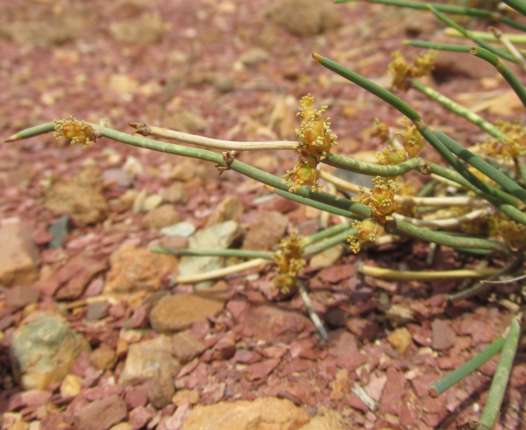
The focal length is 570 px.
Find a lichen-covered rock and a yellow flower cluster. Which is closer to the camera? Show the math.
Lichen-covered rock: pixel (45, 352), depth ≈ 16.5 cm
Yellow flower cluster: pixel (310, 145), depth ≈ 11.5 cm
Depths: 11.5 < 16.5
Closer to the camera: yellow flower cluster
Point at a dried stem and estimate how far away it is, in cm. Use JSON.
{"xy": [207, 140], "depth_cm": 12.0}
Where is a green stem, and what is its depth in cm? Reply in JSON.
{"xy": [220, 162], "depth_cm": 12.5}
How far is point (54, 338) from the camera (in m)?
0.168
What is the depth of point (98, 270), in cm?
20.2
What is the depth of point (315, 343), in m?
0.164
